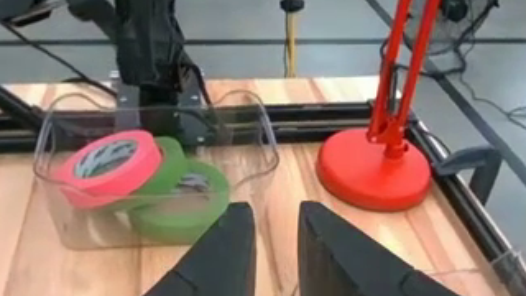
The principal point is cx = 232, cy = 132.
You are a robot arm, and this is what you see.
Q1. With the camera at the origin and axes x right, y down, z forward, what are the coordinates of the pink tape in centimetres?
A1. (-13.4, 4.3, 58.9)

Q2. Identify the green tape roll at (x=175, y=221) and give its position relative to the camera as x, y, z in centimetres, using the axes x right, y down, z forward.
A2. (-5.7, 9.6, 58.1)

